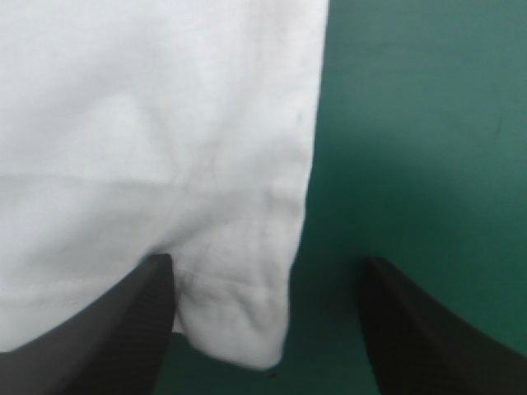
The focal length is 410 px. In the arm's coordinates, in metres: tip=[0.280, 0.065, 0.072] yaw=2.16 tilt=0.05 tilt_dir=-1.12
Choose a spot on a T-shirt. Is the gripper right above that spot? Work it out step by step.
T-shirt: at (148, 124)
Where the gripper would land: (267, 285)
Error right in the picture: about -0.030 m
Error up in the picture: about 0.050 m
Picture right, in the arm's axes = (cos(yaw), sin(yaw)) = (cos(2.16), sin(2.16)) = (-0.556, 0.831)
Picture up, in the arm's axes = (-sin(yaw), cos(yaw)) = (-0.831, -0.556)
Move = error right * picture right + error up * picture up = -0.030 * (-0.556, 0.831) + 0.050 * (-0.831, -0.556) = (-0.025, -0.053) m
Goal = tip + move = (0.280, 0.065) + (-0.025, -0.053) = (0.255, 0.012) m
Length of the move = sqrt((-0.025)^2 + (-0.053)^2) = 0.059 m
Lined up (within 0.02 m)? 0.059 >= 0.02, so no
